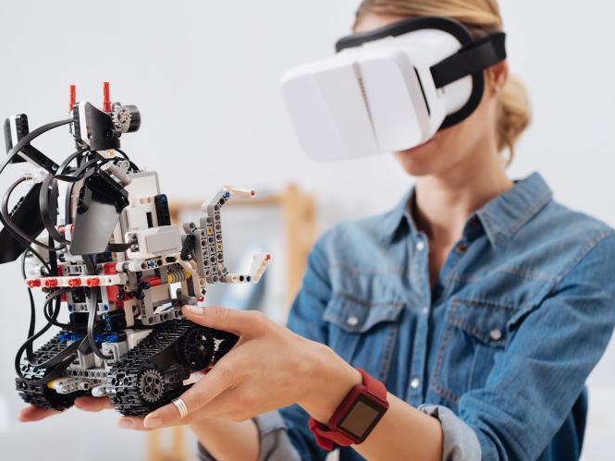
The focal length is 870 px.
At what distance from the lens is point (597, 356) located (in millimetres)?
1144

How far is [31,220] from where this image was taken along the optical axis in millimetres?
920

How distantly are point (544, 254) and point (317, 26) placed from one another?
1953 millimetres

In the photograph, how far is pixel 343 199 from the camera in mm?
2981

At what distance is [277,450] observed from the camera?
119cm

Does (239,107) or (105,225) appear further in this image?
(239,107)

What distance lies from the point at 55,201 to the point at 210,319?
20 cm

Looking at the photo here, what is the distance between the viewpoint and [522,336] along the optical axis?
3.75ft

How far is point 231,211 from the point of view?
3.04 meters

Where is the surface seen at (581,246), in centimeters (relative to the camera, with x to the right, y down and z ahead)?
(37, 2, 120)

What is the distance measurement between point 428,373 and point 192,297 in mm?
464

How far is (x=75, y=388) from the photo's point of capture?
2.98 feet

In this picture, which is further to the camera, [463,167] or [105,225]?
[463,167]

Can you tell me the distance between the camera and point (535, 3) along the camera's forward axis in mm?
2779

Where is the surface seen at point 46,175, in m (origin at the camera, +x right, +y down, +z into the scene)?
(-0.27, -0.06, 0.88)

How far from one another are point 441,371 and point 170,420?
0.57 meters

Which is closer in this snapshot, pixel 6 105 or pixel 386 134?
pixel 386 134

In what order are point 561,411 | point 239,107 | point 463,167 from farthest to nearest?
point 239,107, point 463,167, point 561,411

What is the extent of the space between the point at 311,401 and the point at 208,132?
7.47ft

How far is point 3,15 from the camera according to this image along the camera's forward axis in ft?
10.7

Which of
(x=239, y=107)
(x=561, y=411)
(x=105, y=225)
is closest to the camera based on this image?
(x=105, y=225)

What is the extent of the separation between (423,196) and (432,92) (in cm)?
26

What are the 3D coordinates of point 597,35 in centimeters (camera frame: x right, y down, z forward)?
(90, -60, 274)
